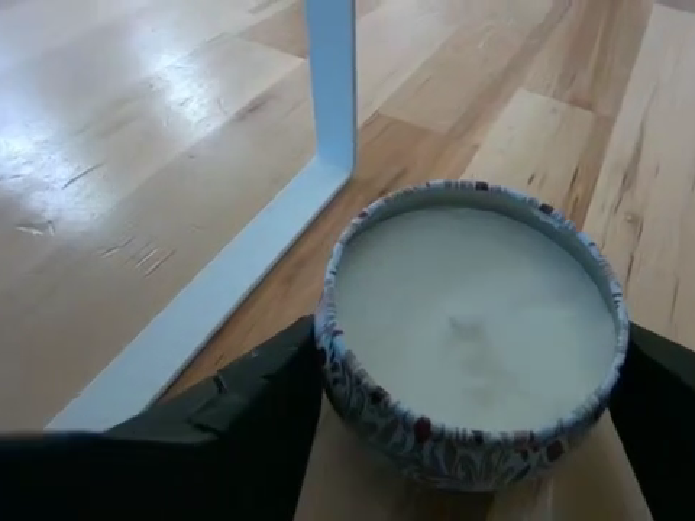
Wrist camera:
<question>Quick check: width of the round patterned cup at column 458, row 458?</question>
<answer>about 5.6 cm</answer>
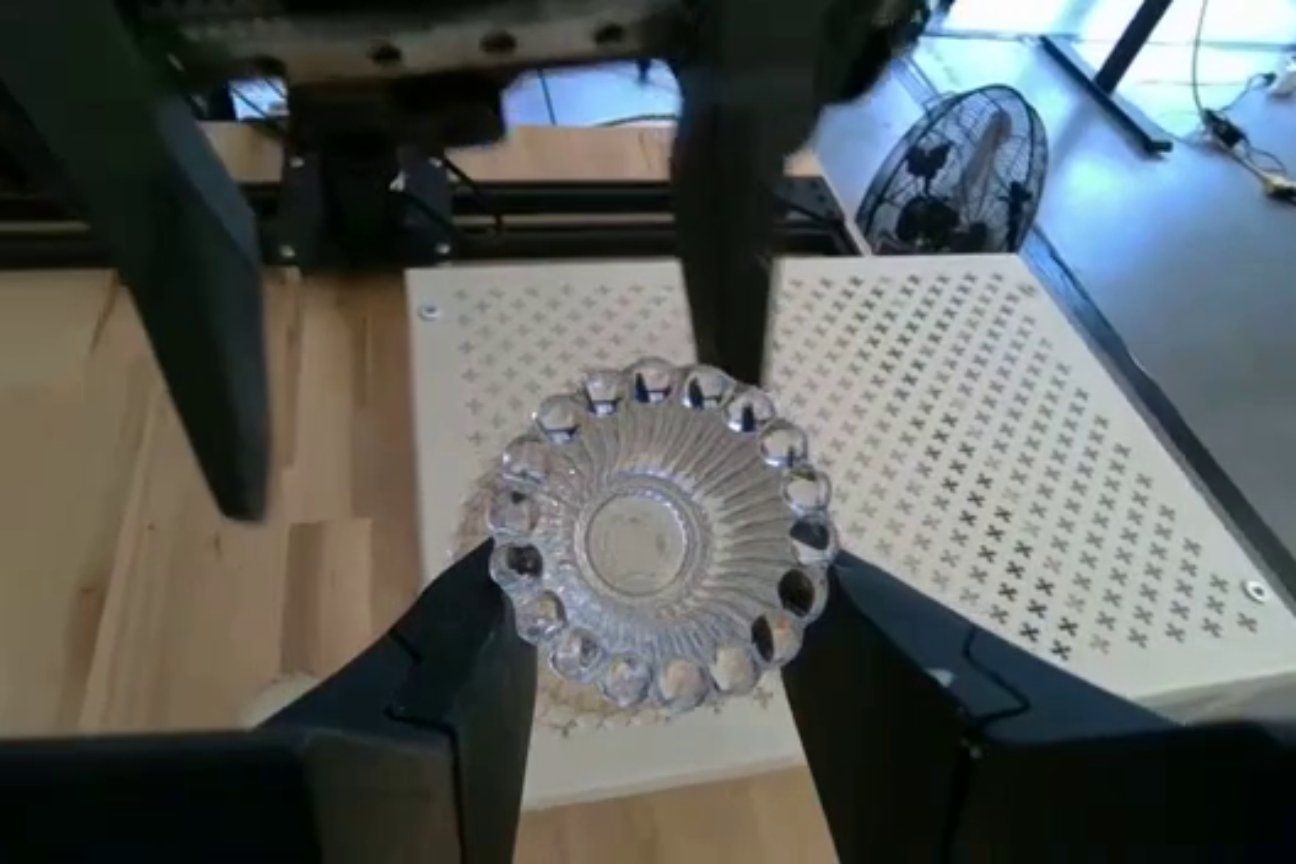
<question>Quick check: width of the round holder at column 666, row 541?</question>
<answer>about 3.8 cm</answer>
